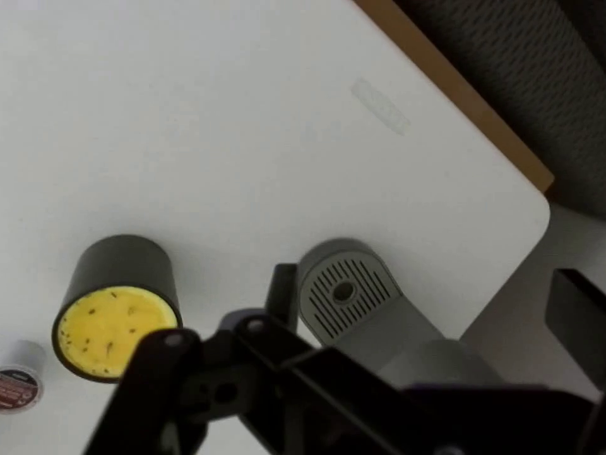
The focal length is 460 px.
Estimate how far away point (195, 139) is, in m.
0.411
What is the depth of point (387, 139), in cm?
47.7
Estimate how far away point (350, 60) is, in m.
0.435
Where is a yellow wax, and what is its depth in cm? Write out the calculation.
Pixel: (106, 321)
Edges: (71, 362), (150, 291)
Apparent size = sqrt((150 - 71)**2 + (362 - 291)**2) = 106 px
Real size ~ 7.8 cm
Distance = focal length * real size / apparent size = 460 * 7.8 / 106 = 33.8 cm
